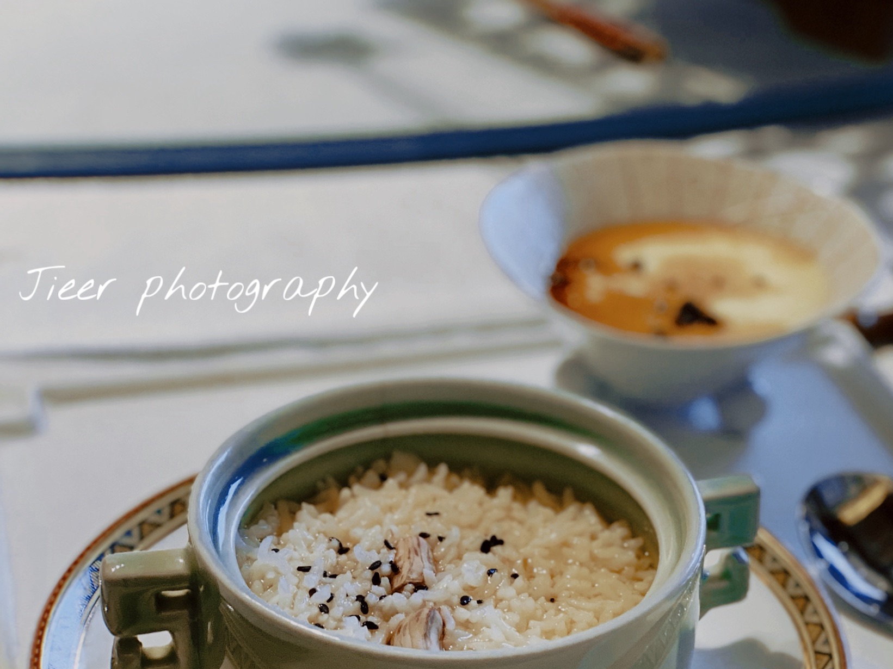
| the white rice measured length | 3.6 in |
